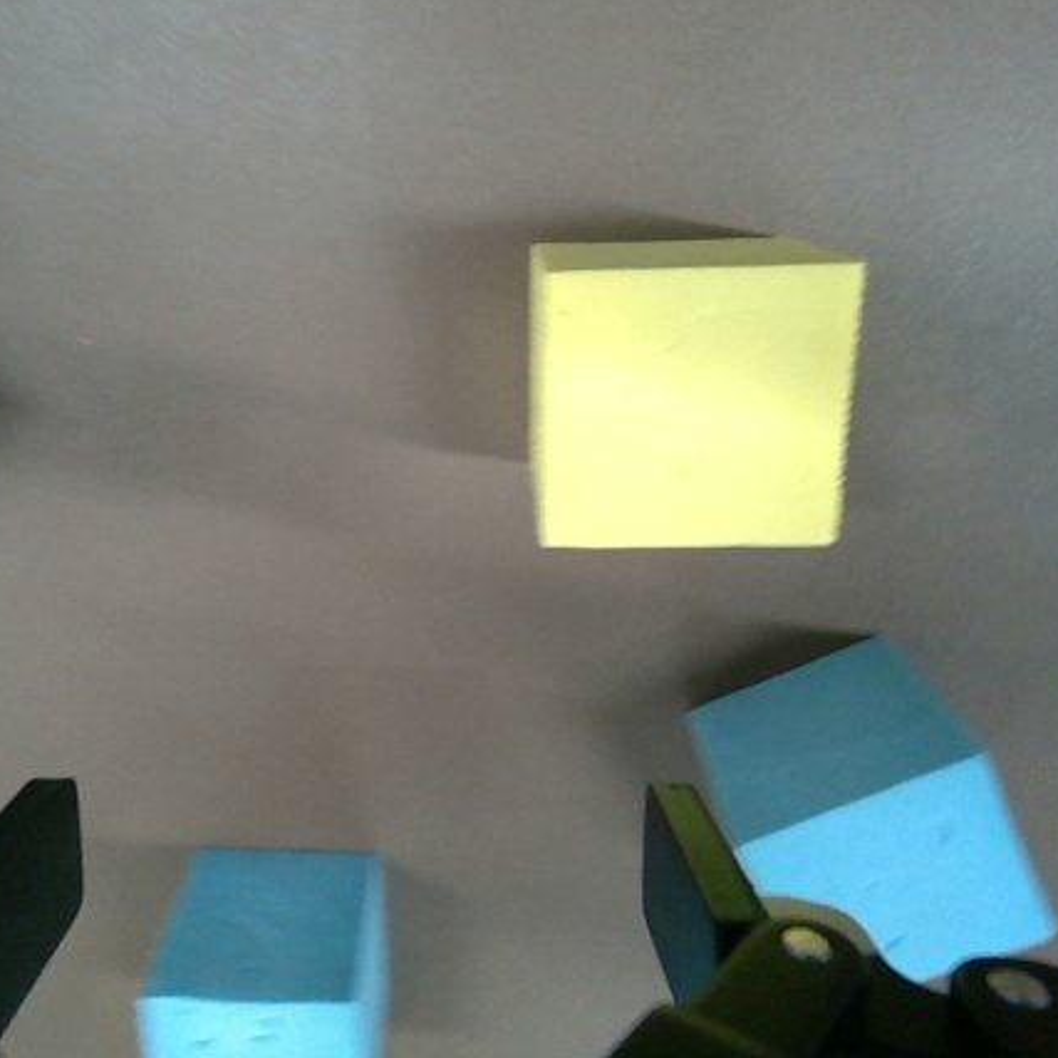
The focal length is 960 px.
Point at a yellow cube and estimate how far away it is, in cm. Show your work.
Location: (692, 362)
Opposite edges: (533, 392), (851, 392)
Size in the image = 851 - 533 = 318 px
Actual size ≈ 6.4 cm
Depth = focal length · actual size / size in the image = 960 · 6.4 / 318 = 19.3 cm
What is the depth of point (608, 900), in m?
0.31
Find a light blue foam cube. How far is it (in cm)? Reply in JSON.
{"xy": [863, 808], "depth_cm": 22.7}
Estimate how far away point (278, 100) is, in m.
0.24
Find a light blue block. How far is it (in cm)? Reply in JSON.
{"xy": [268, 970], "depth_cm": 27.1}
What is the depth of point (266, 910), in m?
0.29
